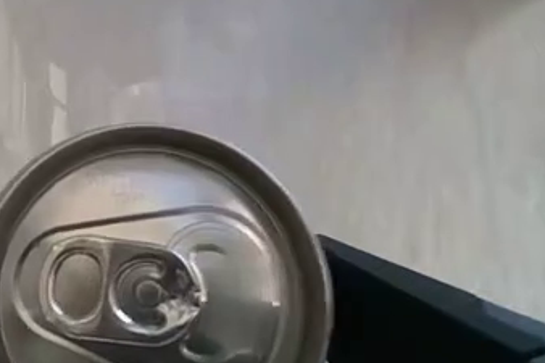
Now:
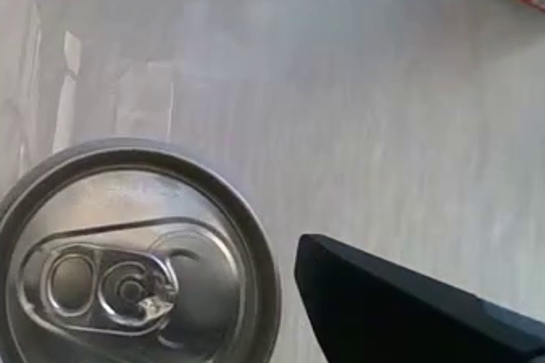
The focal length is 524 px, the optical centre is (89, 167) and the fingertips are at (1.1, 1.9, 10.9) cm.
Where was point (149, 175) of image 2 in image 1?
[163, 159]
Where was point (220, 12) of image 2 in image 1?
[199, 24]
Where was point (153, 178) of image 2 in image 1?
[168, 162]
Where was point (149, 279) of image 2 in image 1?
[169, 279]
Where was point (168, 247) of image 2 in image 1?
[190, 241]
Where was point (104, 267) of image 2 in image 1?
[115, 264]
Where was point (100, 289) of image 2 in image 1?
[112, 291]
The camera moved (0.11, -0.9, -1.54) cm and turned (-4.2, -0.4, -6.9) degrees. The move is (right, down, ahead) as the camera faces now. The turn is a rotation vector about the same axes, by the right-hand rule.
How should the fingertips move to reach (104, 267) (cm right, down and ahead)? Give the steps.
In image 1: (115, 264)
Lens distortion: small
Corrected for the turn = (115, 264) rotated by (4.2, 0.4, 6.9) degrees = (109, 227)
Disparity in y = 227 - 267 = -40 px
Pixels from centre = 227 - 167 = 60 px
Depth = (focal length · move down - pixels from centre · move ahead) / disparity = (524 · (-0.9) - 60 · (-1.54)) / (-40) = (-471.6 - (-92.4)) / (-40) = -379.2 / (-40) = 9.5 cm
Right of the camera = (x - centre x) · depth / focal length = (104 - 89) · 9.5 / 524 = 0.3 cm
Down from the camera = (y - centre y) · depth / focal length = (267 - 167) · 9.5 / 524 = 1.8 cm
Offset = (right, down, depth) - fingertips = (0.3, 1.8, 9.5) - (1.1, 1.9, 10.9) = (-0.8, -0.1, -1.4) cm
If I closed now, would that point be between the fingertips? yes
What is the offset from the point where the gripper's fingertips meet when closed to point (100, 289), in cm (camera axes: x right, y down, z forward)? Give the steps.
In image 1: (112, 291)
Lens distortion: small
Corrected for the turn = (112, 291) rotated by (4.2, 0.4, 6.9) degrees = (103, 253)
Disparity in y = 253 - 289 = -36 px
Pixels from centre = 253 - 167 = 86 px
Depth = (focal length · move down - pixels from centre · move ahead) / disparity = (524 · (-0.9) - 86 · (-1.54)) / (-36) = (-471.6 - (-132.44)) / (-36) = -339.16 / (-36) = 9.4 cm
Right of the camera = (x - centre x) · depth / focal length = (100 - 89) · 9.4 / 524 = 0.2 cm
Down from the camera = (y - centre y) · depth / focal length = (289 - 167) · 9.4 / 524 = 2.2 cm
Offset = (right, down, depth) - fingertips = (0.2, 2.2, 9.4) - (1.1, 1.9, 10.9) = (-0.9, 0.3, -1.5) cm
If I closed now, would that point be between the fingertips? yes
